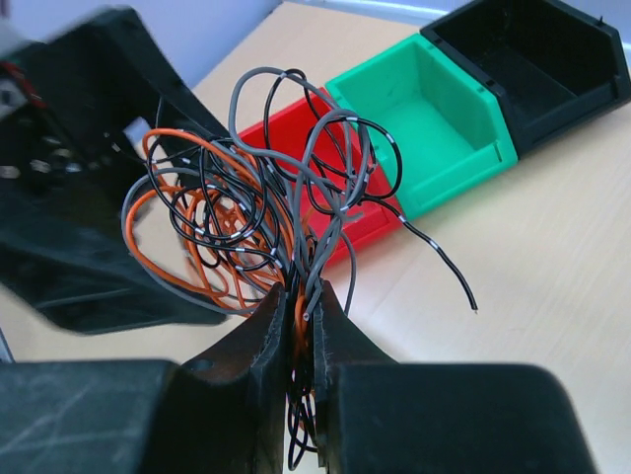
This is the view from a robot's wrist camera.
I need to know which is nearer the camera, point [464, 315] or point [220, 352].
point [220, 352]
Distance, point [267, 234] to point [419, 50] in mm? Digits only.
376
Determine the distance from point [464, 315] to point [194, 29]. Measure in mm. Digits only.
642
